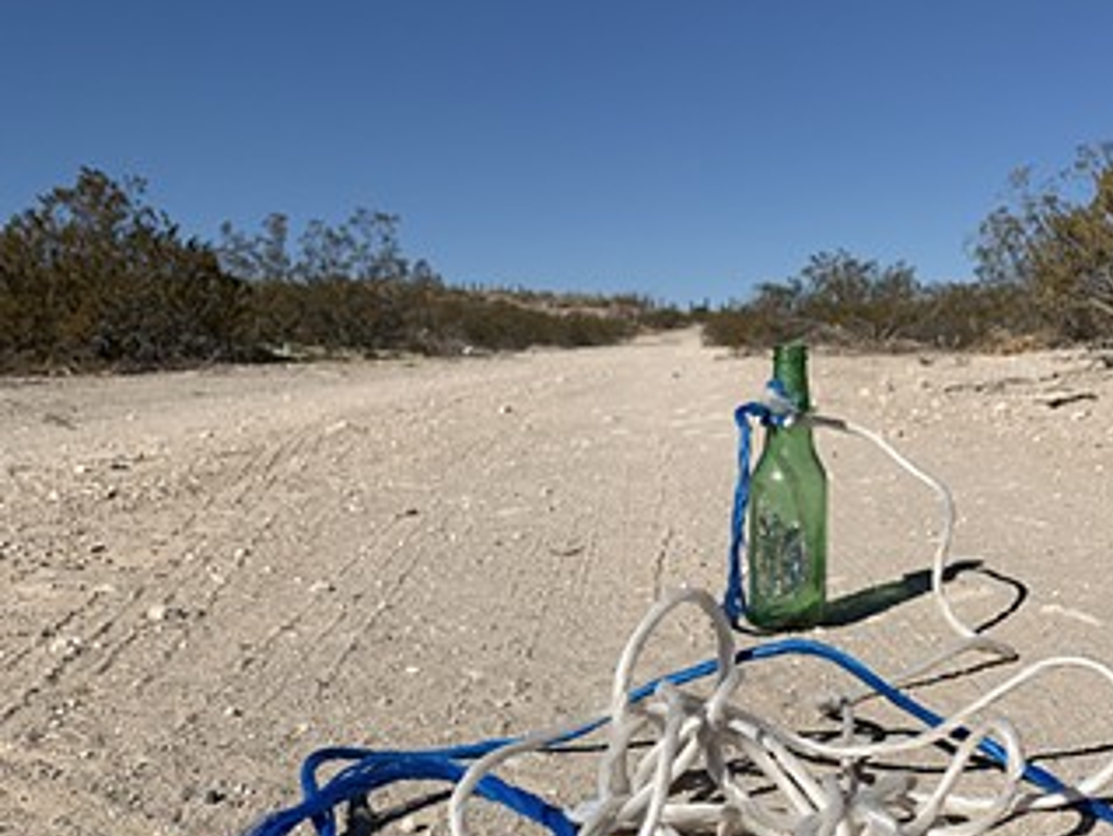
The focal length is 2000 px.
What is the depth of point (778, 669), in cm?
153.6
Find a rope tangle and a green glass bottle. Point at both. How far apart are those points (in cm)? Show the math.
Rope tangle: at (698, 820), depth: about 112.1 cm
Green glass bottle: at (789, 512), depth: about 170.2 cm
Difference across the image: about 22.2 cm
Depth difference = 170.2 - 112.1 = 58.1 cm
Total distance = sqrt(difference across the image^2 + depth difference^2) = sqrt(22.2^2 + 58.1^2) = 62.2 cm
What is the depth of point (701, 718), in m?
1.124
